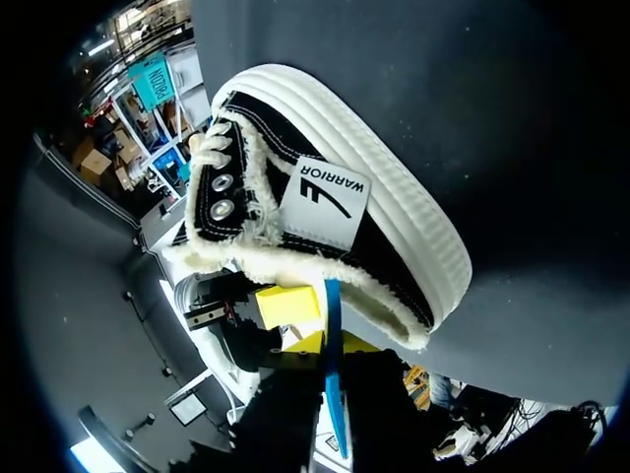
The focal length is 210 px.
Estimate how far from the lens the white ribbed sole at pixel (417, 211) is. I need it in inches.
3.6 inches from the camera.
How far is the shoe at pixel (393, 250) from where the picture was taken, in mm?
Estimated at 93 millimetres.
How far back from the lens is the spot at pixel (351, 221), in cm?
Roughly 9.3 centimetres.
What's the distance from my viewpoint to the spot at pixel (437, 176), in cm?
Close to 8.5 centimetres.
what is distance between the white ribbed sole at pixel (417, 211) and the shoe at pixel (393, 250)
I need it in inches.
Around 0.9 inches, point to point.
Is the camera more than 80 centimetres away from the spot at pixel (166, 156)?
Yep
